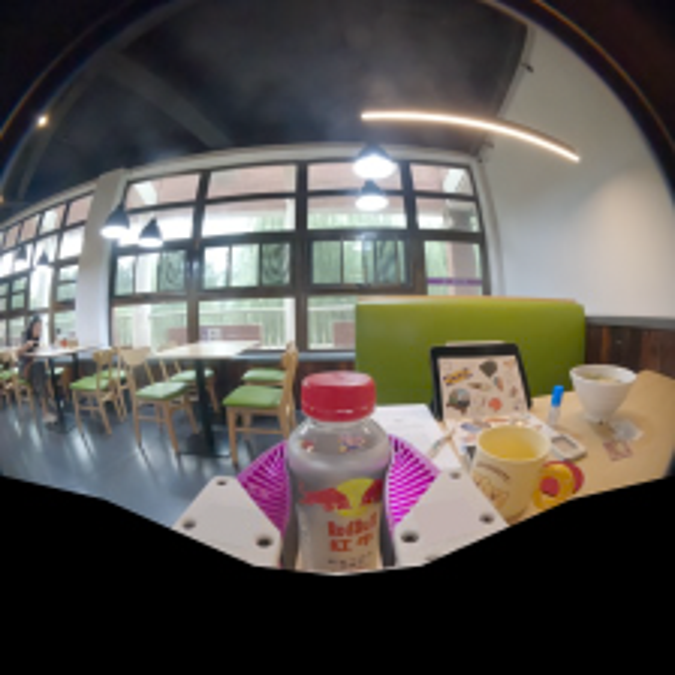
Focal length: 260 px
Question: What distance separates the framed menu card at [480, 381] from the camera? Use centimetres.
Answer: 51.4 centimetres

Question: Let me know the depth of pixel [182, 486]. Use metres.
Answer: 1.173 metres

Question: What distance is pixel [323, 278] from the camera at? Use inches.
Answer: 110.4 inches

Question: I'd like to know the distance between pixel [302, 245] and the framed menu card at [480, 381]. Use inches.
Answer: 102.4 inches

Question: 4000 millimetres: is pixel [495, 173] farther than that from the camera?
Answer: nope

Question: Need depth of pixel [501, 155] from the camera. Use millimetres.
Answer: 1802 millimetres

